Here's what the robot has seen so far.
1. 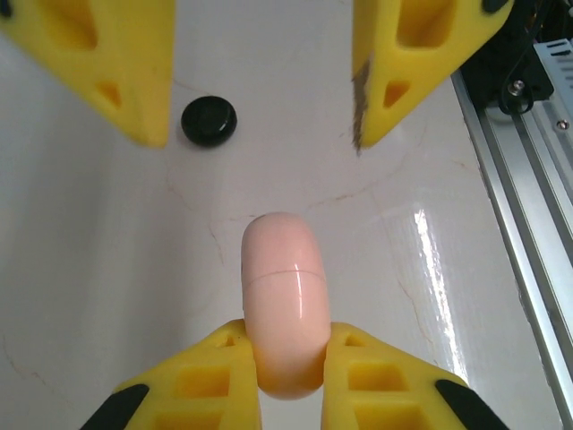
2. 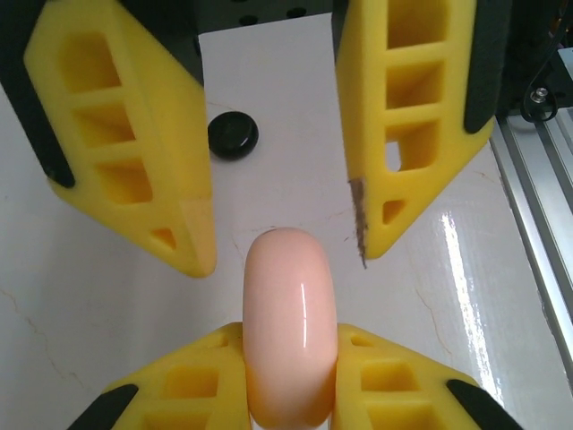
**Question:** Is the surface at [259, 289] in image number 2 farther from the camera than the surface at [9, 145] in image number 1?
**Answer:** no

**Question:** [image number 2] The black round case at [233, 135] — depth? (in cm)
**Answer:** 31.9 cm

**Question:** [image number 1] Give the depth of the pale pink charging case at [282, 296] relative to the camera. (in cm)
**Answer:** 7.4 cm

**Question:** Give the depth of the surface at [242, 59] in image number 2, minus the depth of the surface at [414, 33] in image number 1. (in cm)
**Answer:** 30.6 cm

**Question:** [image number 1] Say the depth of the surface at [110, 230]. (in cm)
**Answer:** 28.7 cm

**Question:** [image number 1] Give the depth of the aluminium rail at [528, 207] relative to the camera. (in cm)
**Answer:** 27.9 cm

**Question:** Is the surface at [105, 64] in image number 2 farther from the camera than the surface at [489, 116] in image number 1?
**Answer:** no

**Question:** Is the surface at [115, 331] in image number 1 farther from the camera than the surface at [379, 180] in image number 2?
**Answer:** yes

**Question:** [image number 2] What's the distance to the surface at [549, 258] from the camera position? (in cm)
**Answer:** 26.2 cm

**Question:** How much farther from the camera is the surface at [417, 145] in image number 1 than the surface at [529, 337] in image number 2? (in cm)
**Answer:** 6.6 cm

